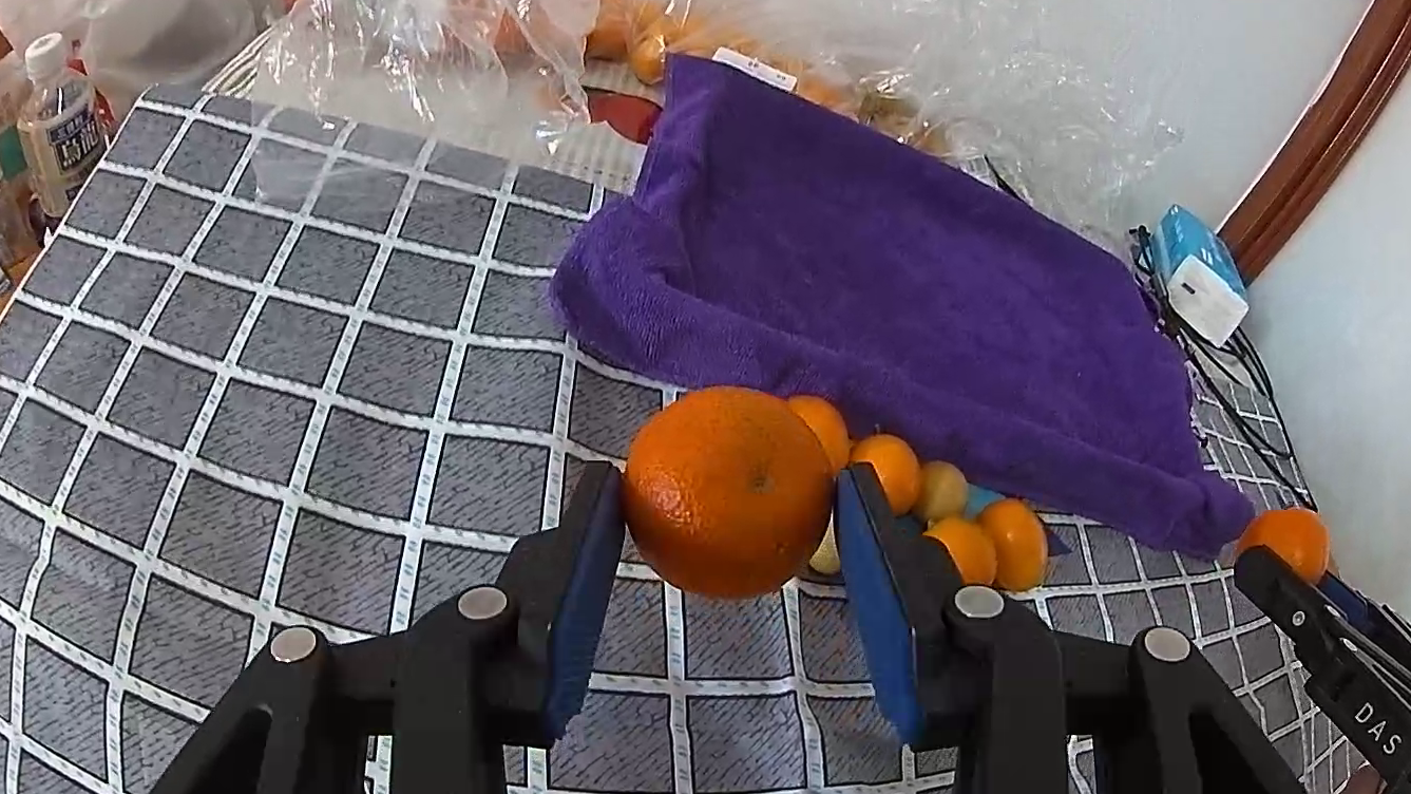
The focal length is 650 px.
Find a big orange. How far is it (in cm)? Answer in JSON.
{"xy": [724, 490], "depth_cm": 10.8}
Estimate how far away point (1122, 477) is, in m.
0.271
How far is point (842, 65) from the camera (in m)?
0.439
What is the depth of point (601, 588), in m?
0.091
